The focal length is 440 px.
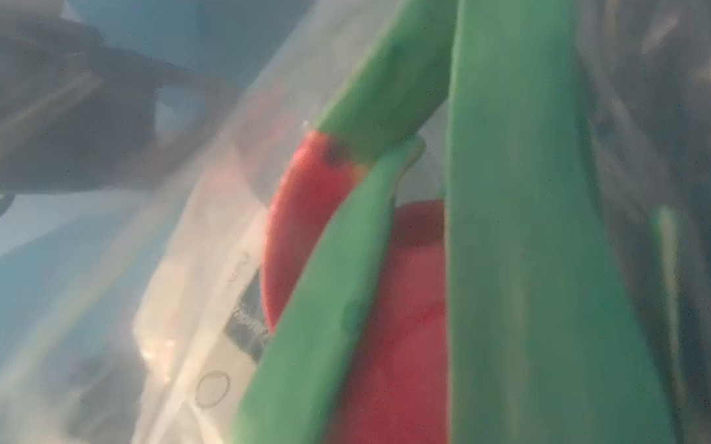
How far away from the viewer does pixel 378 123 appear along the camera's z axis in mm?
77

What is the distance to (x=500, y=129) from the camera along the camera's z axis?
57mm

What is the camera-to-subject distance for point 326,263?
0.07 meters

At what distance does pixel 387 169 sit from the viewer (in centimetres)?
7.4

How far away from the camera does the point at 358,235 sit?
0.07m

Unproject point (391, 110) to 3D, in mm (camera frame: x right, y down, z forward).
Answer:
(7, -18, 75)

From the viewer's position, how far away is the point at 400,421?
0.06m

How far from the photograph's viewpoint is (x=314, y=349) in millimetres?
71

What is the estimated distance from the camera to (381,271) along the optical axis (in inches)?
2.73

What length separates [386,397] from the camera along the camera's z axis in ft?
0.21

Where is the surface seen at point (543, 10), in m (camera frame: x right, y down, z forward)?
(0.027, -0.028, 0.058)

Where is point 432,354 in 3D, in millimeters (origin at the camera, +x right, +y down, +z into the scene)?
(12, 18, 63)
